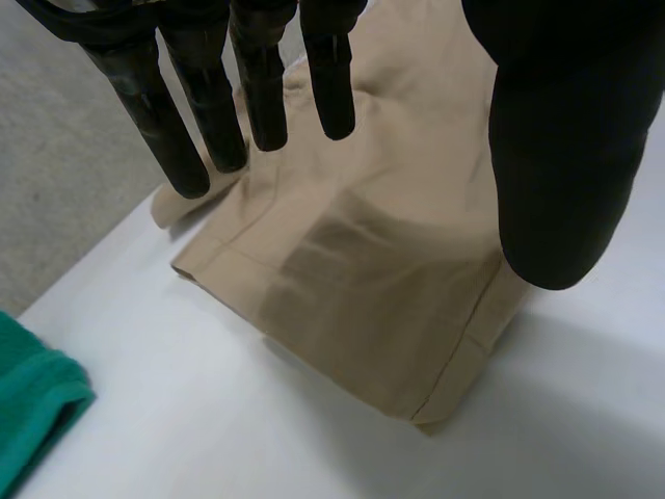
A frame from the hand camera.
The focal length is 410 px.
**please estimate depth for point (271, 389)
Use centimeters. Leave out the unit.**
18.6

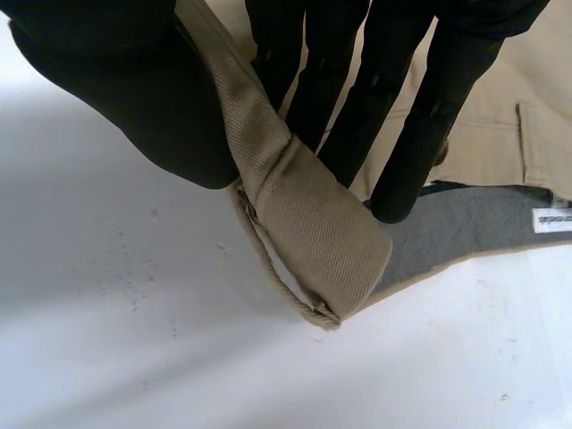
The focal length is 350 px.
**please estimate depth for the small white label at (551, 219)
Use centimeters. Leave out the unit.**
23.8

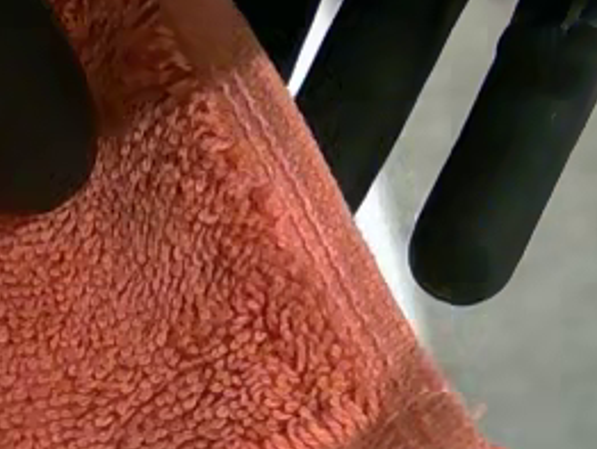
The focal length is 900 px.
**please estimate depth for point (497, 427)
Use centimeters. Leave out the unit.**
66.1

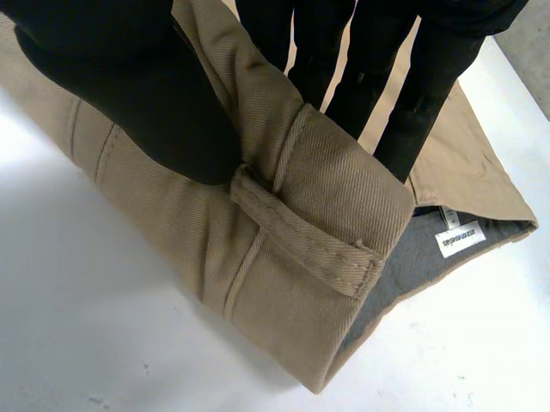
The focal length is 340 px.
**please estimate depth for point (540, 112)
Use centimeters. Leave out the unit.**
58.2

